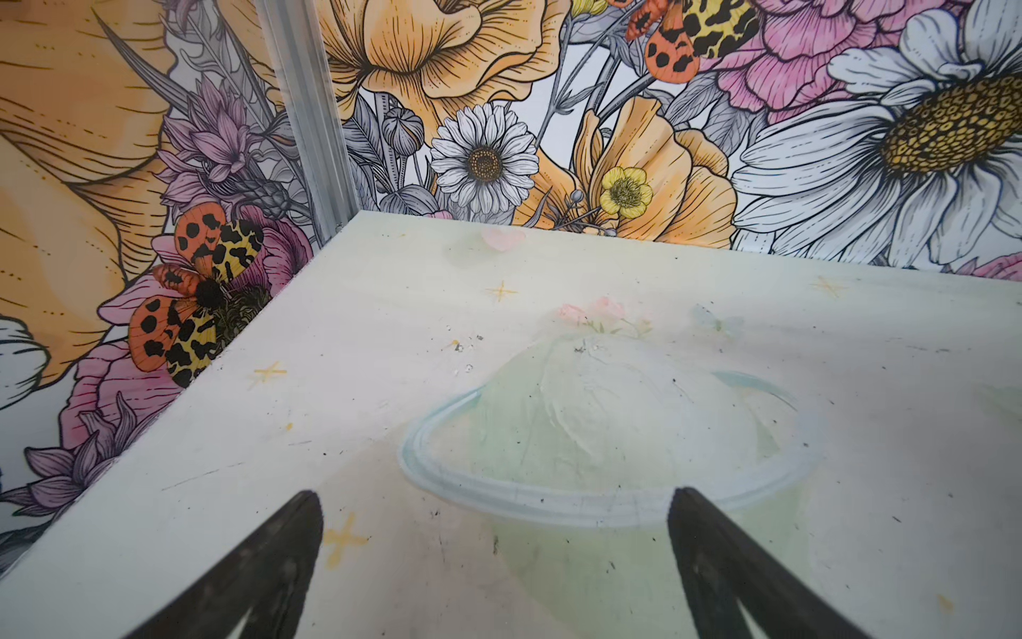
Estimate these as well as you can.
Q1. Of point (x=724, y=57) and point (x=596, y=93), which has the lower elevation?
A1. Point (x=596, y=93)

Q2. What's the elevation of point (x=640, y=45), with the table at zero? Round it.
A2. About 7 inches

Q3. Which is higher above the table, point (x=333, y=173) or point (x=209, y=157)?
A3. Point (x=209, y=157)

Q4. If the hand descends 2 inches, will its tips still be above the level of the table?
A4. Yes

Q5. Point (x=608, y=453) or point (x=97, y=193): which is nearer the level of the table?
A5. Point (x=608, y=453)

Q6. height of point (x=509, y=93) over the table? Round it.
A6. About 5 inches

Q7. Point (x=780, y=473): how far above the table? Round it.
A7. About 0 inches

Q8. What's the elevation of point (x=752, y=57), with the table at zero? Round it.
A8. About 7 inches

